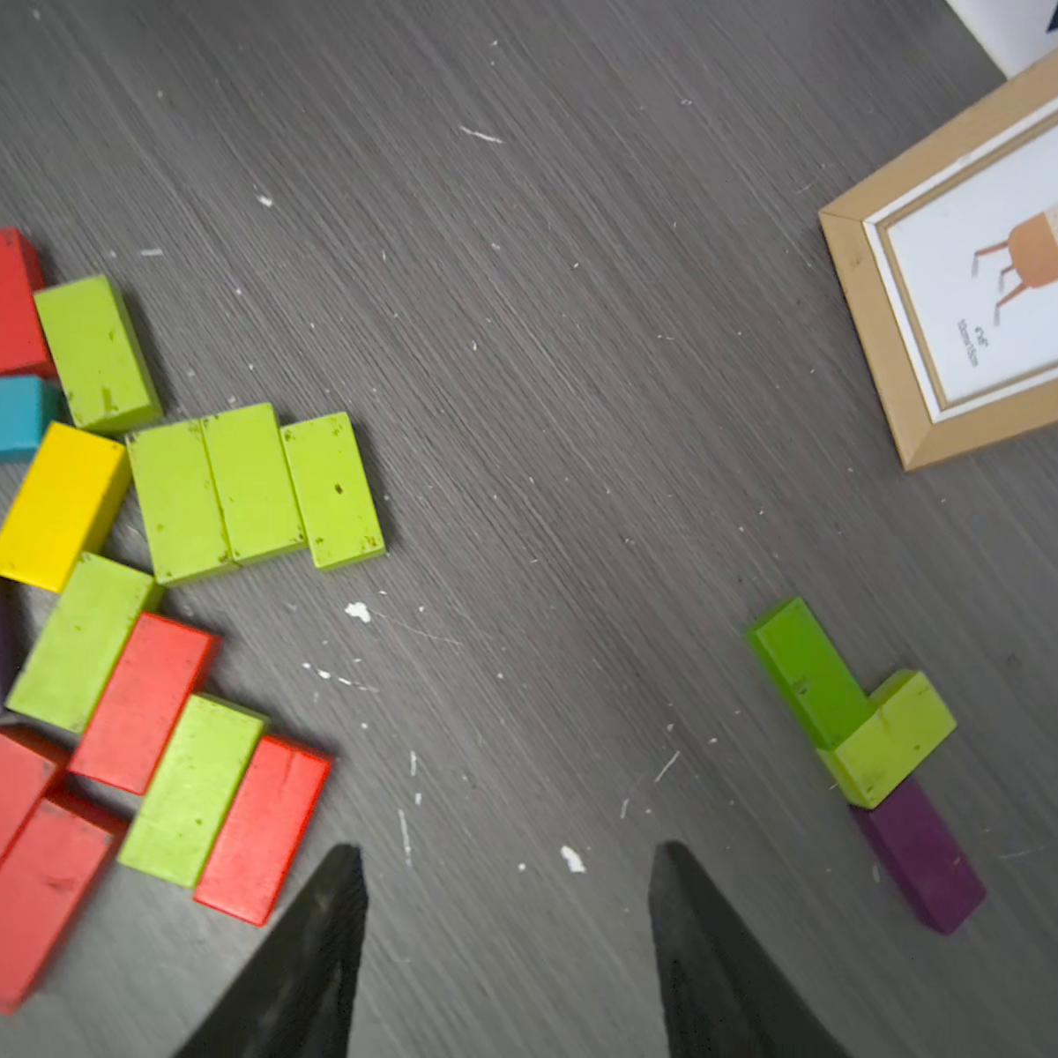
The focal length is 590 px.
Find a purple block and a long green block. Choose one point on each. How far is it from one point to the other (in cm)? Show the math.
Purple block: at (911, 839), depth ≈ 25.6 cm
Long green block: at (111, 592), depth ≈ 23.2 cm
Offset across the image ≈ 34.5 cm
Depth offset = 25.6 − 23.2 = 2.4 cm
Distance = √(offset across the image² + depth offset²) = √(34.5² + 2.4²) = 34.6 cm
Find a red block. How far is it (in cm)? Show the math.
Pixel: (158, 674)
Opposite edges: (107, 686), (177, 719)
Size in pixels = √((177 − 107)² + (719 − 686)²) = 77 px
Real size ≈ 2.9 cm
Distance from the camera = focal length × real size / size in pixels = 590 × 2.9 / 77 = 22.2 cm
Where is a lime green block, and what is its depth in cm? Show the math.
Pixel: (193, 784)
Opposite edges: (154, 774), (229, 807)
Size in pixels = √((229 − 154)² + (807 − 774)²) = 82 px
Real size ≈ 3.0 cm
Distance from the camera = focal length × real size / size in pixels = 590 × 3.0 / 82 = 21.6 cm
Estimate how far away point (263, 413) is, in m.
0.25
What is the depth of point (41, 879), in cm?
21.2
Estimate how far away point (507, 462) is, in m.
0.28
